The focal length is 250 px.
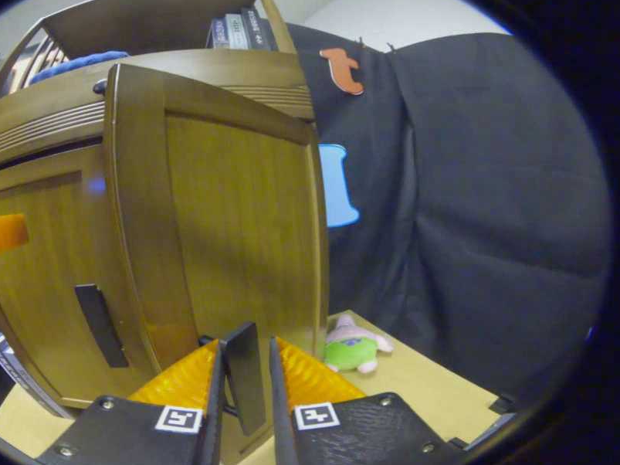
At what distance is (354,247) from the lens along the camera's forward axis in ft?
2.826

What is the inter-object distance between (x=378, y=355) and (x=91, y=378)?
0.640 meters

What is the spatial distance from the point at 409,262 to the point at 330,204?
1.749ft

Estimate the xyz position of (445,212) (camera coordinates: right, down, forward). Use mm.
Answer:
(556, -90, 895)

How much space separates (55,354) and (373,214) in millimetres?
964

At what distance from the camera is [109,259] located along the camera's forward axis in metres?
0.205

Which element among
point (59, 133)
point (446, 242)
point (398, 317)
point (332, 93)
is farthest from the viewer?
point (398, 317)

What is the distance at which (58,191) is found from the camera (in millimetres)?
161

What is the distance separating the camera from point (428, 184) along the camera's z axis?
94.7cm

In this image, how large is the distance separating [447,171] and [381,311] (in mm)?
709

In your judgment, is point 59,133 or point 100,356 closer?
point 59,133

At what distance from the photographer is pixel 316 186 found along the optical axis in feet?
1.108

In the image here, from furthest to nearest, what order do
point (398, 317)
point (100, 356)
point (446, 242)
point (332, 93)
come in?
point (398, 317), point (446, 242), point (332, 93), point (100, 356)

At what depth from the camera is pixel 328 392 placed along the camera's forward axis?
85 millimetres

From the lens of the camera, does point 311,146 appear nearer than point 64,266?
No

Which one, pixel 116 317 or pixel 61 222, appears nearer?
pixel 61 222

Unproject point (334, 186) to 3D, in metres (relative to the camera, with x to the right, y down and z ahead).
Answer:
(0.083, -0.164, 0.777)

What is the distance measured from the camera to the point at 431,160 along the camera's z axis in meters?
0.916

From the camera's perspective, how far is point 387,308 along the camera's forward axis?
102.7cm

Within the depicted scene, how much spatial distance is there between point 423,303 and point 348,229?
568 mm

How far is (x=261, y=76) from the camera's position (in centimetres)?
26.9

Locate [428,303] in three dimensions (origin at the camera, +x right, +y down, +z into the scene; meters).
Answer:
(0.555, 0.343, 0.985)

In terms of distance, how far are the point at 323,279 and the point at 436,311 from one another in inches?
33.87
